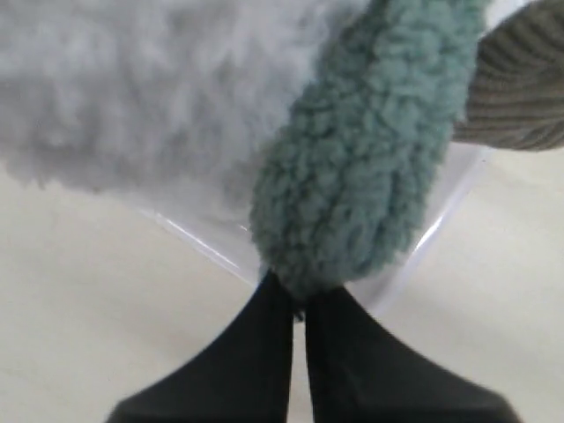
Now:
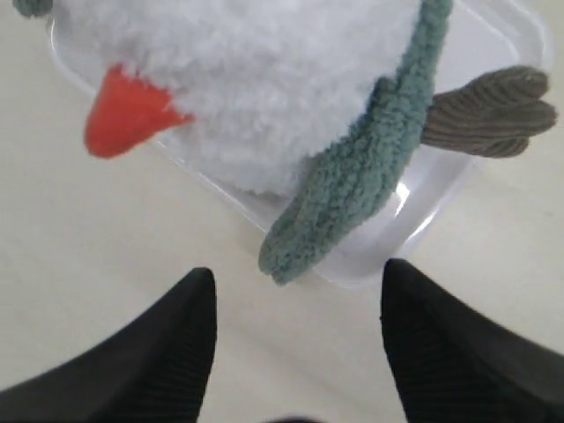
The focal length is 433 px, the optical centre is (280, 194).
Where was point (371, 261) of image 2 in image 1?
[360, 292]
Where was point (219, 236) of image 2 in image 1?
[163, 273]
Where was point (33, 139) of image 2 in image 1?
out of view
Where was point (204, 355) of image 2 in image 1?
on the gripper
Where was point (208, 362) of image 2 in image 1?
on the gripper
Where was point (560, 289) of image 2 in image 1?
out of view
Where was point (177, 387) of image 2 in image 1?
on the gripper
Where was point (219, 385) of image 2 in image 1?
out of view
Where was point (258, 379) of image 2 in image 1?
out of view
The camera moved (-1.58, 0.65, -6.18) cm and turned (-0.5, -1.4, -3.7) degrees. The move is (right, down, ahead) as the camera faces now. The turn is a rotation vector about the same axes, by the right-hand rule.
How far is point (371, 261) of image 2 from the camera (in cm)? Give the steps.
Match in image 1: (360, 292)
Lens distortion: small
With the camera's turn undone = (360, 292) rotated by (0.5, 1.4, 3.7) degrees = (364, 294)
Disparity in y = 294 - 261 = 33 px
Pixels from centre = 294 - 194 = 100 px
Depth = (focal length * move down - pixels from centre * move ahead) / disparity = (433 * 0.65 - 100 * (-6.18)) / 33 = (281.45 - (-618)) / 33 = 899.45 / 33 = 27.3 cm
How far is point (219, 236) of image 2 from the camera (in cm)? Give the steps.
Match in image 1: (163, 273)
Lens distortion: small
With the camera's turn undone = (163, 273) rotated by (0.5, 1.4, 3.7) degrees = (170, 261)
Disparity in x = 170 - 219 = -49 px
Pixels from centre = 170 - 280 = -110 px
Depth = (focal length * move right - pixels from centre * move ahead) / disparity = (433 * (-1.58) - (-110) * (-6.18)) / (-49) = (-684.14 - 679.8) / (-49) = -1363.94 / (-49) = 27.8 cm
